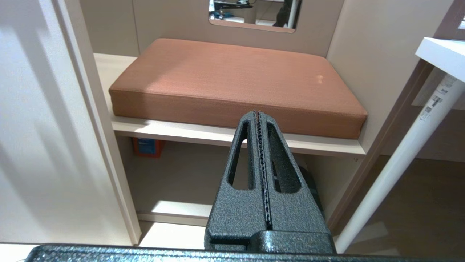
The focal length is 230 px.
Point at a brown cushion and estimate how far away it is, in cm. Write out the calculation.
Position in the image: (194, 82)
Edge pixels: (121, 75), (355, 98)
Size in the image = √((355 - 121)² + (98 - 75)²) = 235 px
Real size ≈ 66.0 cm
Distance = focal length × real size / size in the image = 230 × 66.0 / 235 = 64.6 cm
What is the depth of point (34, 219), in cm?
67.5
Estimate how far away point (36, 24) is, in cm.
36.0
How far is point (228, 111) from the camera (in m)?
0.610
